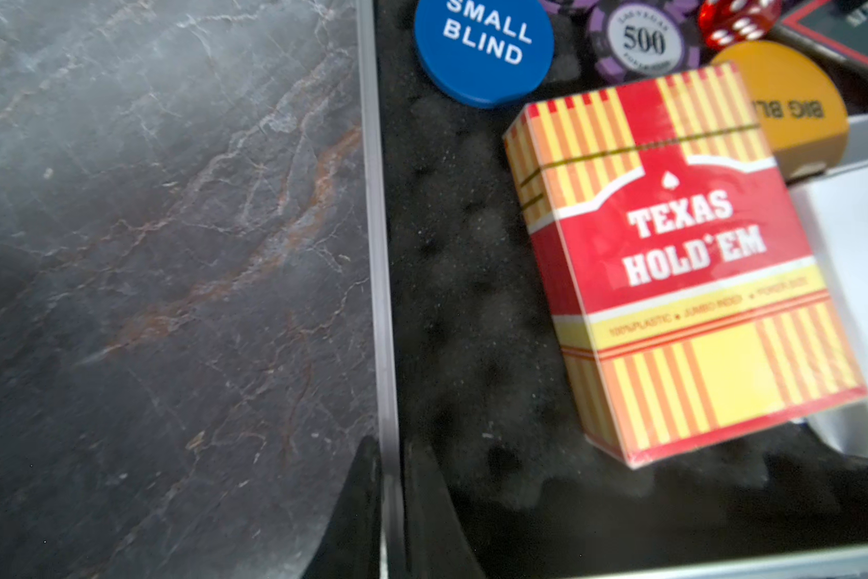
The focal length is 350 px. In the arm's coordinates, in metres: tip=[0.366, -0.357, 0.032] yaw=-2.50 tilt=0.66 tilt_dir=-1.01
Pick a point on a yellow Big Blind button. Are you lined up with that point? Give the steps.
Yellow Big Blind button: at (799, 107)
Going straight down, the gripper lands at: (387, 433)
Offset right in the image ≈ 0.129 m
Offset up in the image ≈ 0.094 m
Image right, in the arm's axes = (cos(yaw), sin(yaw)) = (cos(-2.50), sin(-2.50)) = (-0.801, -0.598)
Image up, in the arm's axes = (-sin(yaw), cos(yaw)) = (0.598, -0.801)
Move = offset right * image right + offset up * image up = 0.129 * (-0.801, -0.598) + 0.094 * (0.598, -0.801) = (-0.047, -0.152) m
New position = tip + move = (0.366, -0.357) + (-0.047, -0.152) = (0.319, -0.509) m
Distance to move = sqrt((-0.047)^2 + (-0.152)^2) = 0.159 m
Lined up (within 0.02 m)? 0.159 >= 0.02, so no
